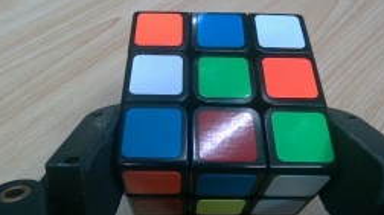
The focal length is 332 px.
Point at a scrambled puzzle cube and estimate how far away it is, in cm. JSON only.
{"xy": [220, 76], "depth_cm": 8.7}
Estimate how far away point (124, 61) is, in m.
0.168
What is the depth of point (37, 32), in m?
0.176
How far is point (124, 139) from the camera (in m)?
0.076
